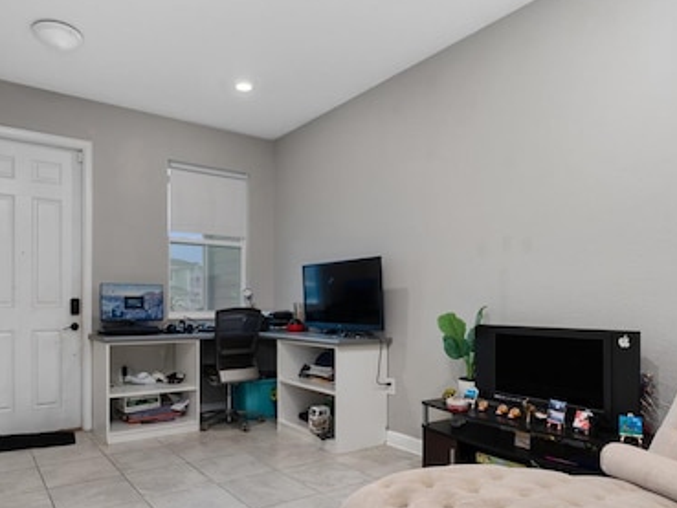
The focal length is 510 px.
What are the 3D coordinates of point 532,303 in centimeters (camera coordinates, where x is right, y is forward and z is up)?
(106, 305, -29)

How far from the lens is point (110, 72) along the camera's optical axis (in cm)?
362

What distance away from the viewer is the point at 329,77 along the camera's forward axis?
3.99 metres

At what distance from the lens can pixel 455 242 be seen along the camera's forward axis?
348 centimetres

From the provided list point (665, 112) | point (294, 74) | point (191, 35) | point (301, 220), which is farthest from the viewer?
point (301, 220)

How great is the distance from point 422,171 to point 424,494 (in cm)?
241

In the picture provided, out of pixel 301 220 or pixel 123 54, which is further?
pixel 301 220

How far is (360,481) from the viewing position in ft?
9.81

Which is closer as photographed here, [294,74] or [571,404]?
[571,404]

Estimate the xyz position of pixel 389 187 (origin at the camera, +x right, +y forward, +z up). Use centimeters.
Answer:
(35, 399, 49)

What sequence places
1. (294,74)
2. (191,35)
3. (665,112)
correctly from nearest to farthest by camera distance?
(665,112)
(191,35)
(294,74)

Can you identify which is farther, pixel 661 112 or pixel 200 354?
pixel 200 354

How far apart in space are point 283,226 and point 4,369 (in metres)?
2.82

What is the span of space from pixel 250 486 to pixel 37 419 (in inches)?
79.7

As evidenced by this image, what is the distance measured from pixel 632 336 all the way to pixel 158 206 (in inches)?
142

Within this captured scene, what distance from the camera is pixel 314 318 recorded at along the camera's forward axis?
4236mm

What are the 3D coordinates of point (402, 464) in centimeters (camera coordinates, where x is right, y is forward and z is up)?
(40, 334, -140)

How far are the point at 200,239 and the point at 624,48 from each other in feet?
11.3

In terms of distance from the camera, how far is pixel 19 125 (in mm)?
3661

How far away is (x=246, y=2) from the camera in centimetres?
297

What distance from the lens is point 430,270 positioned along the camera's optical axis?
142 inches

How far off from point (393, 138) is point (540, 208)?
1.33m

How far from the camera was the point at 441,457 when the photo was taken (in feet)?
9.22
